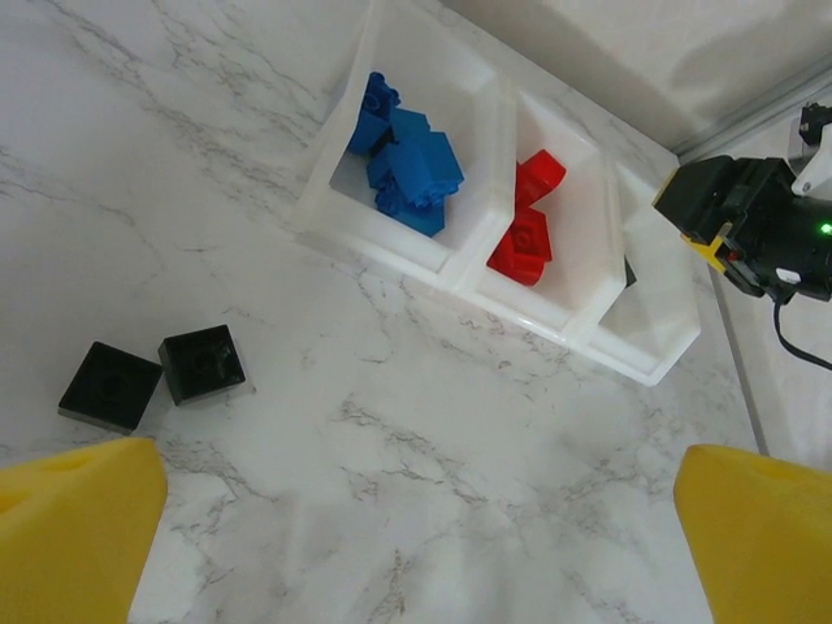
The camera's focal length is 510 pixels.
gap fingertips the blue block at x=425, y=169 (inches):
10.5
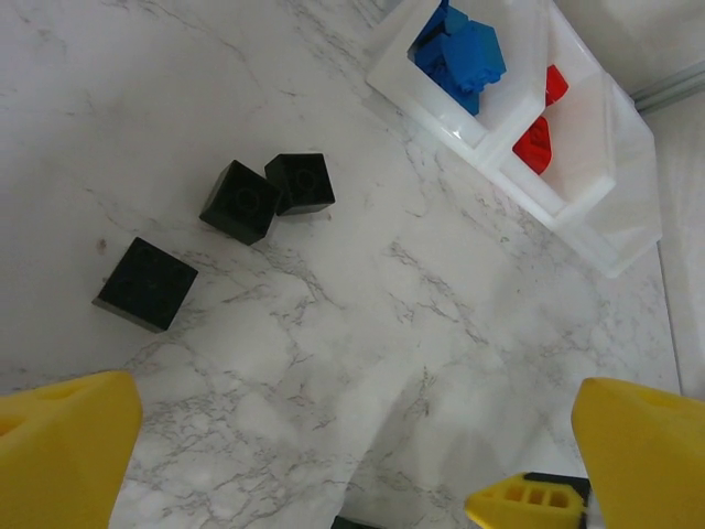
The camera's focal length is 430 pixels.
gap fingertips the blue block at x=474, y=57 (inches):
12.4
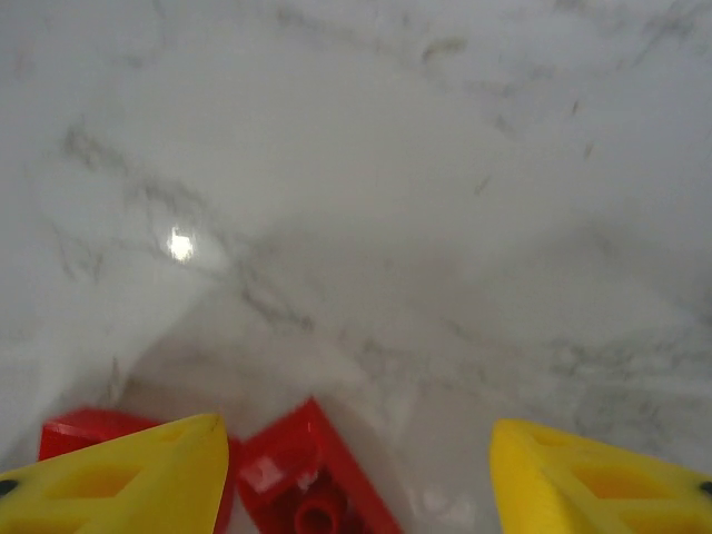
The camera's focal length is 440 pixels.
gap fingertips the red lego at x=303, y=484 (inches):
2.2
